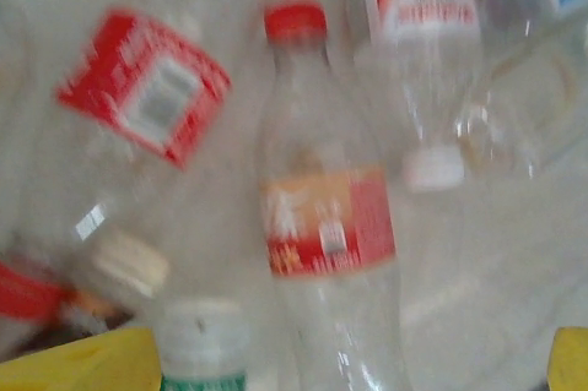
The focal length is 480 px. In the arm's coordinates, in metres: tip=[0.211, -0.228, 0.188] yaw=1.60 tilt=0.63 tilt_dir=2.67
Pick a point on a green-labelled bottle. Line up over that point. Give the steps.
Green-labelled bottle: at (201, 385)
Going straight down, the gripper lands at: (244, 264)
Error right in the picture ≈ -0.022 m
Error up in the picture ≈ -0.045 m
Picture right, in the arm's axes = (cos(yaw), sin(yaw)) = (cos(1.60), sin(1.60)) = (-0.029, 1.000)
Picture up, in the arm's axes = (-sin(yaw), cos(yaw)) = (-1.000, -0.029)
Move = error right × picture right + error up × picture up = -0.022 × (-0.029, 1.000) + (-0.045) × (-1.000, -0.029) = (0.046, -0.021) m
New position = tip + move = (0.211, -0.228) + (0.046, -0.021) = (0.257, -0.249) m
Length of the move = √(0.046² + (-0.021)²) = 0.051 m
Already lined up (within 0.02 m)? 0.051 ≥ 0.02, so no
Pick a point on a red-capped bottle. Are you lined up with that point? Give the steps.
Red-capped bottle: at (327, 229)
Going straight down, the gripper lands at: (244, 264)
Error right in the picture ≈ 0.028 m
Error up in the picture ≈ 0.020 m
Picture right, in the arm's axes = (cos(yaw), sin(yaw)) = (cos(1.60), sin(1.60)) = (-0.029, 1.000)
Picture up, in the arm's axes = (-sin(yaw), cos(yaw)) = (-1.000, -0.029)
Move = error right × picture right + error up × picture up = 0.028 × (-0.029, 1.000) + 0.020 × (-1.000, -0.029) = (-0.021, 0.027) m
New position = tip + move = (0.211, -0.228) + (-0.021, 0.027) = (0.190, -0.201) m
Length of the move = √((-0.021)² + 0.027²) = 0.034 m
Lined up (within 0.02 m)? 0.034 ≥ 0.02, so no
